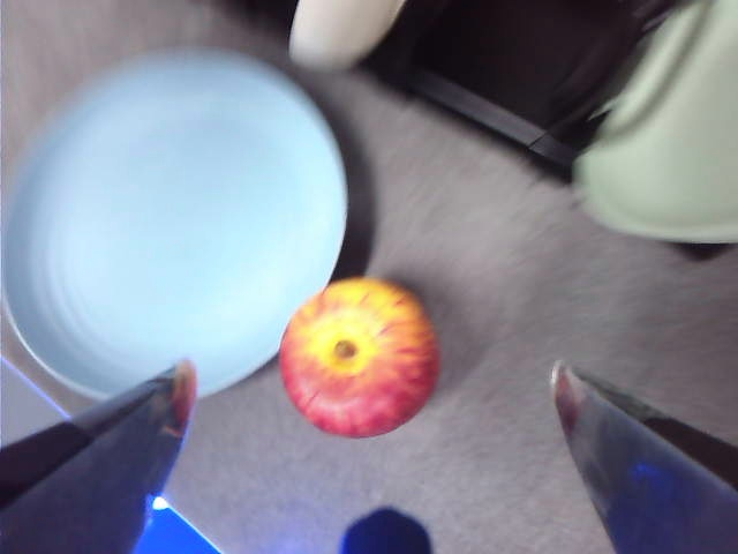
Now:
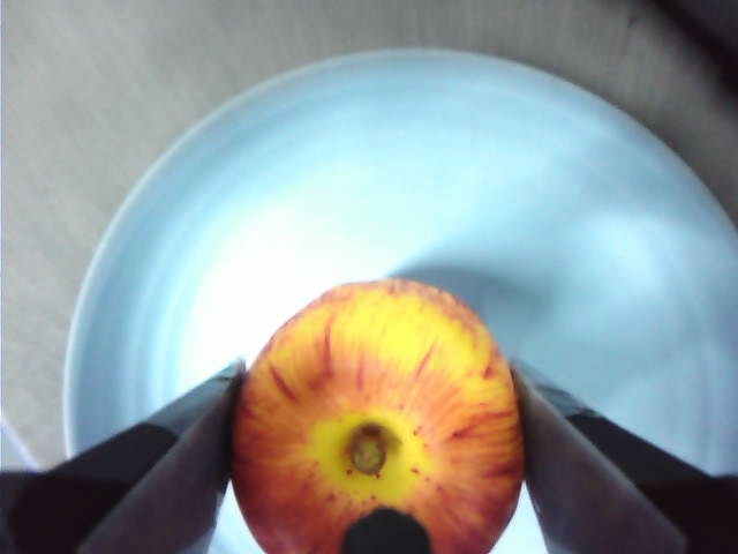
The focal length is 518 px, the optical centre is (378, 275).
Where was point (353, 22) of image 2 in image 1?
[133, 64]
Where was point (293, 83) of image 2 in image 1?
[97, 89]
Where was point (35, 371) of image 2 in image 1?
out of view
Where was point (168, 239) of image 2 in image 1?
[46, 182]
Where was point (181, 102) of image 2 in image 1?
[50, 124]
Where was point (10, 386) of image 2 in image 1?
out of view
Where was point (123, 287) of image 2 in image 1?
[24, 211]
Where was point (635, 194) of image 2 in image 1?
[268, 97]
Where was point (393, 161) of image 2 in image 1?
[159, 117]
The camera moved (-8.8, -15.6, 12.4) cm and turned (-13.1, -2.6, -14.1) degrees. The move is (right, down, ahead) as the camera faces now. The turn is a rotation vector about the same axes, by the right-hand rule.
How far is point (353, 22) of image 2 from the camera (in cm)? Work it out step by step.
Match in image 1: (133, 64)
Lens distortion: small
With the camera's turn undone = (133, 64) rotated by (13.1, 2.6, 14.1) degrees = (209, -145)
Shift in y = -145 − 22 = -167 px
Pixels from centre = -145 − 275 = -420 px
Depth = (focal length × move down − pixels from centre × move ahead) ÷ shift = (518 × (-15.6) − (-420) × 12.4) ÷ (-167) = (-8080.8 − (-5208)) ÷ (-167) = -2872.8 ÷ (-167) = 17.2 cm
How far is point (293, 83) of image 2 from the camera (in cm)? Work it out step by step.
Match in image 1: (97, 89)
Lens distortion: small
With the camera's turn undone = (97, 89) rotated by (13.1, 2.6, 14.1) degrees = (166, -123)
Shift in y = -123 − 83 = -206 px
Pixels from centre = -123 − 275 = -398 px
Depth = (focal length × move down − pixels from centre × move ahead) ÷ shift = (518 × (-15.6) − (-398) × 12.4) ÷ (-206) = (-8080.8 − (-4935.2)) ÷ (-206) = -3145.6 ÷ (-206) = 15.3 cm
